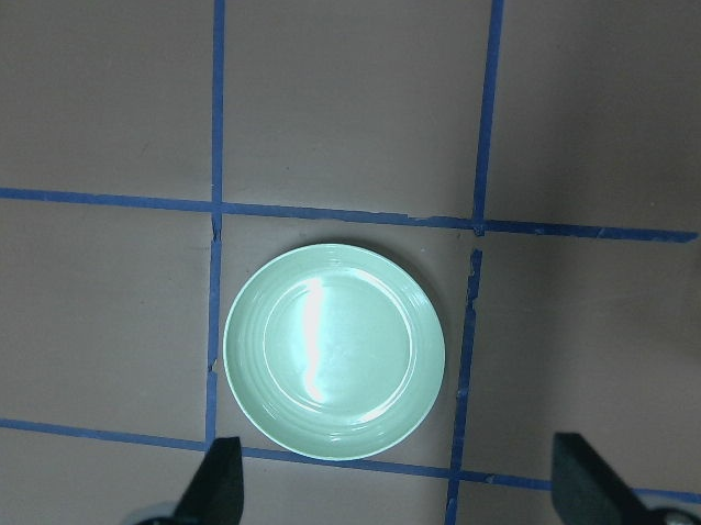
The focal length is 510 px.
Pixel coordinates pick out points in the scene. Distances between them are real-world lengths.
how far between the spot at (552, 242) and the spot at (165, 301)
37 cm
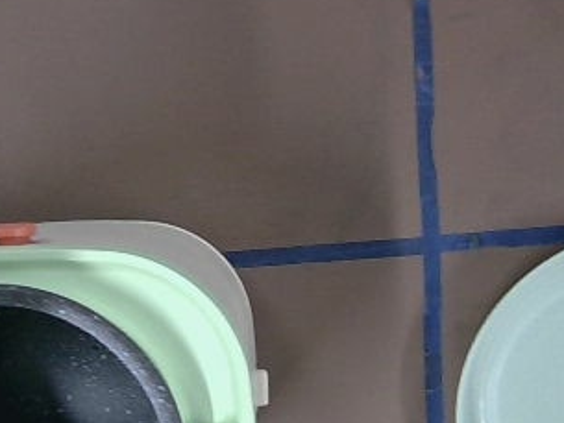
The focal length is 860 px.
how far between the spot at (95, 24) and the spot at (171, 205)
11 cm
